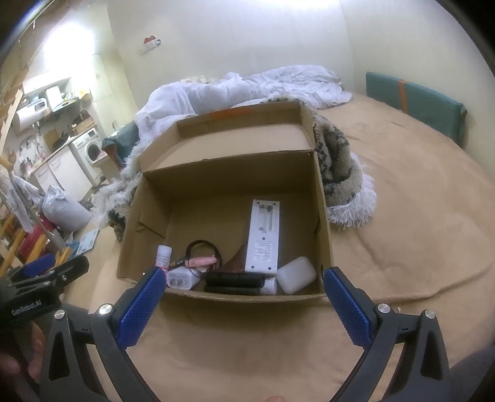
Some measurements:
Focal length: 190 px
- width of the white case in cm?
= 5.5
- How far into the scene is the white case, counting from the camera in cm?
= 25.1
